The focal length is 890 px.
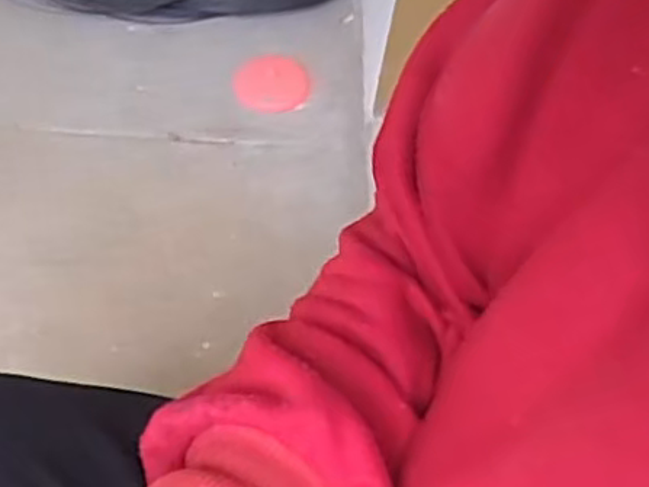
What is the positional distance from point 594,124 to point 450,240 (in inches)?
3.58

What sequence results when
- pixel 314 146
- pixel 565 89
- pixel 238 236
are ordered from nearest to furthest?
pixel 565 89, pixel 238 236, pixel 314 146

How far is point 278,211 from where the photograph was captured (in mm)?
797

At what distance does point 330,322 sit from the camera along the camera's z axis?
33.7 centimetres

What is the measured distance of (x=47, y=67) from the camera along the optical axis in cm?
86.1

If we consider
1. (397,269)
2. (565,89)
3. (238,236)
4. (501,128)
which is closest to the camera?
(565,89)

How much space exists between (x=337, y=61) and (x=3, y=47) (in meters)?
0.34

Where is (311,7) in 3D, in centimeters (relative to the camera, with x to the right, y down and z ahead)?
(-1.5, -25.6, 95.6)

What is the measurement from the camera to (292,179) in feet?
2.72

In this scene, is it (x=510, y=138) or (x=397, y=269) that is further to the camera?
(x=397, y=269)

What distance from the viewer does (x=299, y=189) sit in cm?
82.2

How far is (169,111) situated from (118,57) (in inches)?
3.39

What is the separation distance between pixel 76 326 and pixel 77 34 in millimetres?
340

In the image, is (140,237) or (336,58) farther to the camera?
(336,58)

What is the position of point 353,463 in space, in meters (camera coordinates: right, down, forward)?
(0.008, 0.070, 0.295)

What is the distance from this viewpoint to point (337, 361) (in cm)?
32.7

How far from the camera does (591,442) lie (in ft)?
0.75

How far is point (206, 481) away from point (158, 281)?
0.48 meters

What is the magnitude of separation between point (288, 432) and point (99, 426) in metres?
0.19

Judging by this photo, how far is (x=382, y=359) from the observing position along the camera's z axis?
0.33 metres

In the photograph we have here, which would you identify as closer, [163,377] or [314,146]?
[163,377]

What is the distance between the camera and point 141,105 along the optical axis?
33.76 inches

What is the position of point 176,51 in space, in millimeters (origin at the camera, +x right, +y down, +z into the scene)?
(-153, -197, 894)
